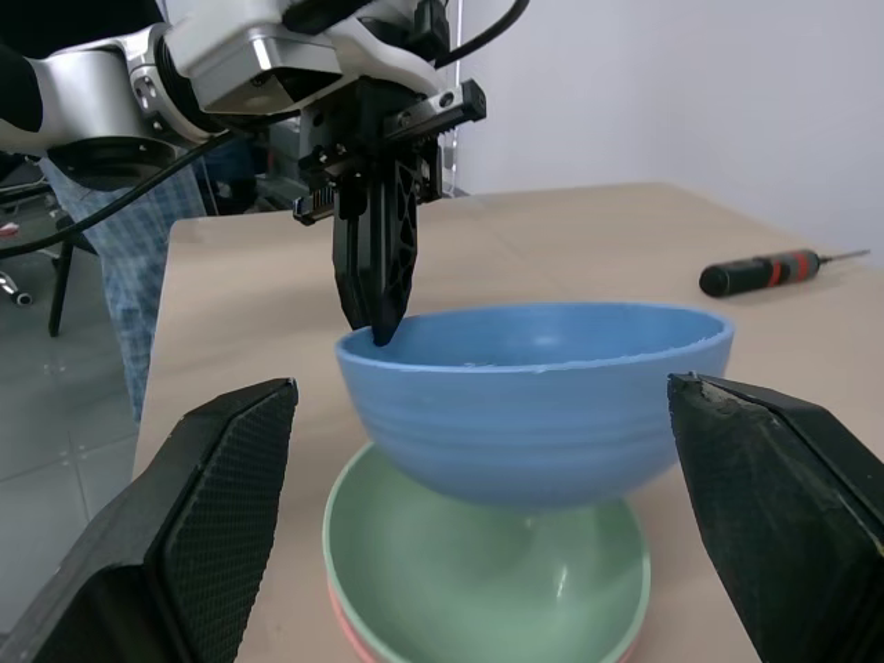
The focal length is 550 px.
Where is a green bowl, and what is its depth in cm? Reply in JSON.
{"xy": [482, 579], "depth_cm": 27.0}
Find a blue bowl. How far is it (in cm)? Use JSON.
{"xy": [537, 387], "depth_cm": 14.8}
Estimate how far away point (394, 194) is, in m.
0.24
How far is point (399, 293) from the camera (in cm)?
24.3
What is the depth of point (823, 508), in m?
0.06
